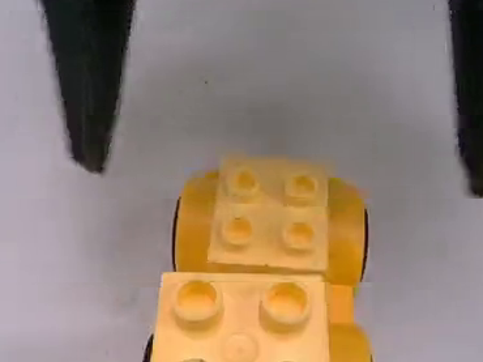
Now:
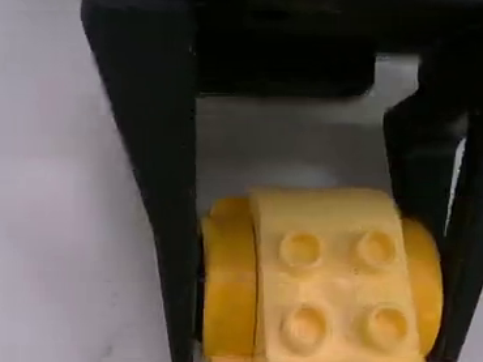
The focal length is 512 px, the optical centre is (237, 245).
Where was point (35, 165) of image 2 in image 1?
[90, 183]
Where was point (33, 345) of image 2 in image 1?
[85, 307]
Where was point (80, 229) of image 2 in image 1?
[122, 225]
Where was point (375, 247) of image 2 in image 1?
moved
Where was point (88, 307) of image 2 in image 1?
[126, 280]
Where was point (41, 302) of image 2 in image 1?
[91, 277]
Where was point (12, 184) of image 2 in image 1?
[73, 197]
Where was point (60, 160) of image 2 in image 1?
[108, 178]
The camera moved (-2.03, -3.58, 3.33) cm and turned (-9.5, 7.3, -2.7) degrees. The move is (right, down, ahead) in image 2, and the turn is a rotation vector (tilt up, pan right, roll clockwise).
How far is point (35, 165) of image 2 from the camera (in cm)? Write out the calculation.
Same point in image 1: (90, 183)
Lens distortion: small
Without the rotation = (90, 183) rotated by (9.5, -7.3, 2.7) degrees = (15, 80)
Disparity in y = 80 - 165 = -85 px
Pixels from centre = 80 - 245 = -165 px
Depth = (focal length · move down - pixels from centre · move ahead) / disparity = (512 · (-3.58) - (-165) · 3.33) / (-85) = (-1832.96 - (-549.45)) / (-85) = -1283.51 / (-85) = 15.1 cm
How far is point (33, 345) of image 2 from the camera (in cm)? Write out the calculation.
Same point in image 1: (85, 307)
Lens distortion: small
Without the rotation = (85, 307) rotated by (9.5, -7.3, 2.7) degrees = (11, 214)
Disparity in y = 214 - 345 = -131 px
Pixels from centre = 214 - 245 = -31 px
Depth = (focal length · move down - pixels from centre · move ahead) / disparity = (512 · (-3.58) - (-31) · 3.33) / (-131) = (-1832.96 - (-103.23)) / (-131) = -1729.73 / (-131) = 13.2 cm
